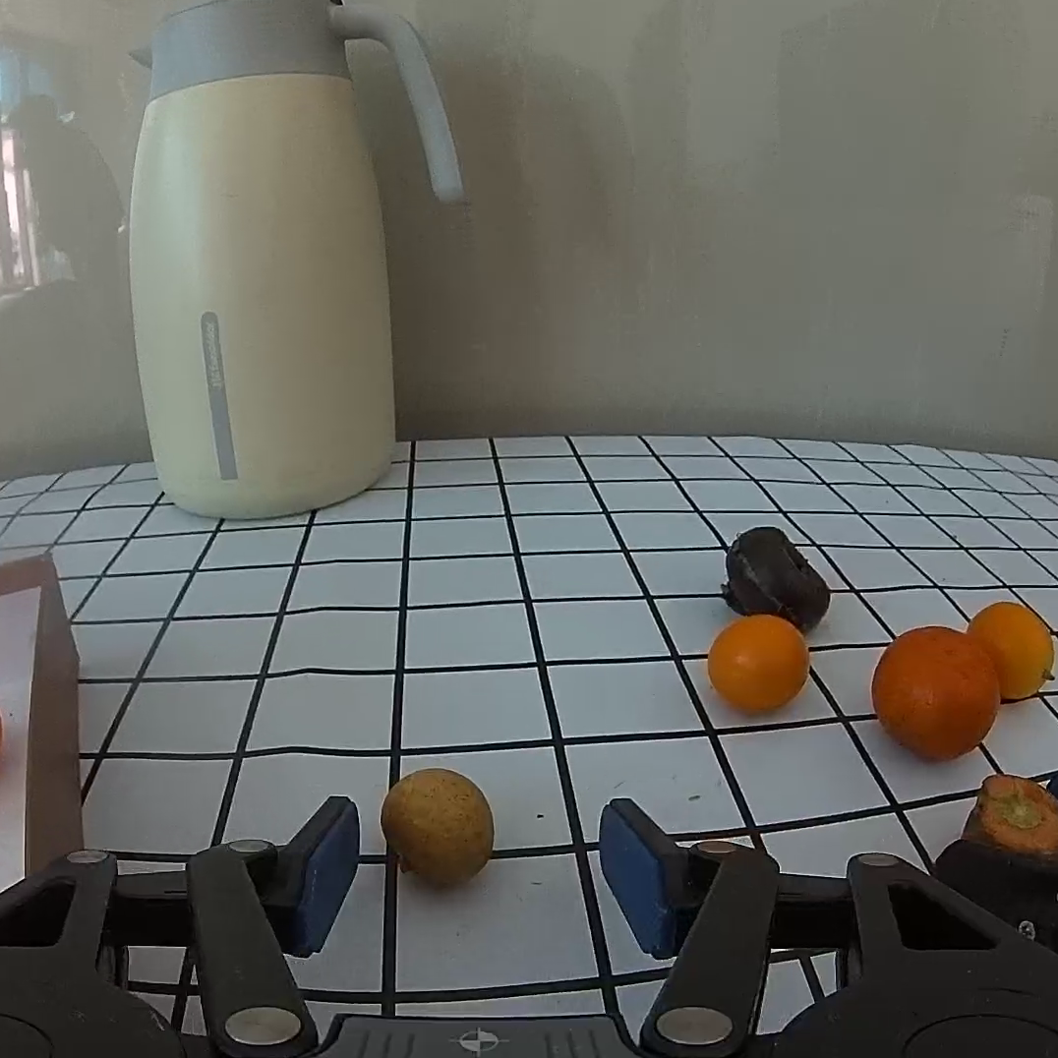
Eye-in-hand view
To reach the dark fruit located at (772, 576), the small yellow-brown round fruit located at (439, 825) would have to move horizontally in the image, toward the right.
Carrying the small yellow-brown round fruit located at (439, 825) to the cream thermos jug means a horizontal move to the left in the frame.
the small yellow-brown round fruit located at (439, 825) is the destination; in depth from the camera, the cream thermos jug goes closer
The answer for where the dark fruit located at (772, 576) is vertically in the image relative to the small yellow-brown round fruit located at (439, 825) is up.
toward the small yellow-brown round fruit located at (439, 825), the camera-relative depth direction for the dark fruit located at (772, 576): closer
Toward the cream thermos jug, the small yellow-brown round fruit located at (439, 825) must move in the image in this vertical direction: up.
